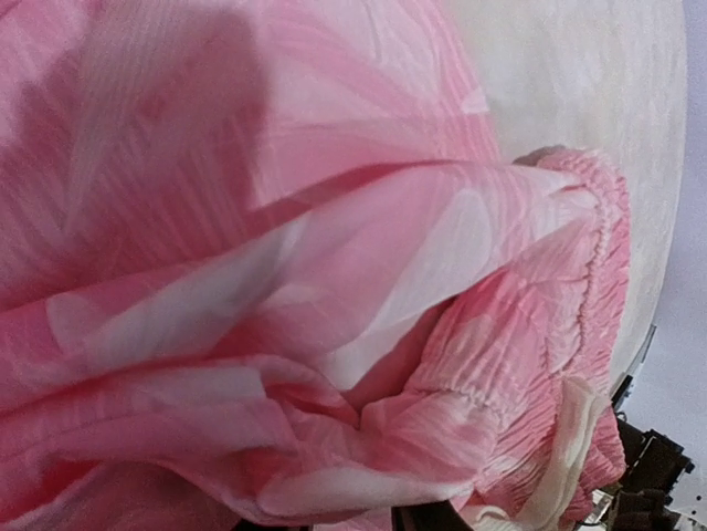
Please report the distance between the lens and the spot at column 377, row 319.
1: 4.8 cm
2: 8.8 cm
2: 8.8 cm
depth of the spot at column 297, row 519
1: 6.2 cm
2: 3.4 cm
1: 6.2 cm
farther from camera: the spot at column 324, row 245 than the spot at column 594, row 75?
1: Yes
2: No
2: No
